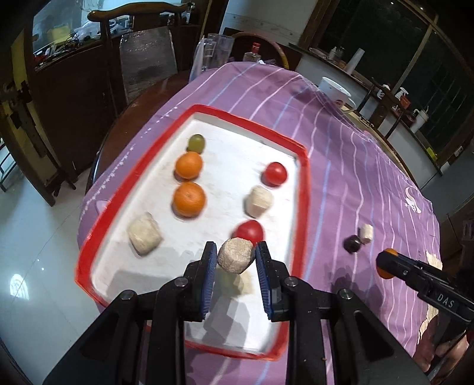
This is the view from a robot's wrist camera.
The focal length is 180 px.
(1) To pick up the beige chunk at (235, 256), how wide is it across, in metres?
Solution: 0.028 metres
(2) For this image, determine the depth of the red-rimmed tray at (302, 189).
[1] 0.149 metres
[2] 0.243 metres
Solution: 2
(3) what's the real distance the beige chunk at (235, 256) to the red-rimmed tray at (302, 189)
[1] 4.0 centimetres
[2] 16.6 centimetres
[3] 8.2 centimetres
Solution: 2
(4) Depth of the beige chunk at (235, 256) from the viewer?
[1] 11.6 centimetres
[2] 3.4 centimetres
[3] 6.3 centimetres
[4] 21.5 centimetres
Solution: 1
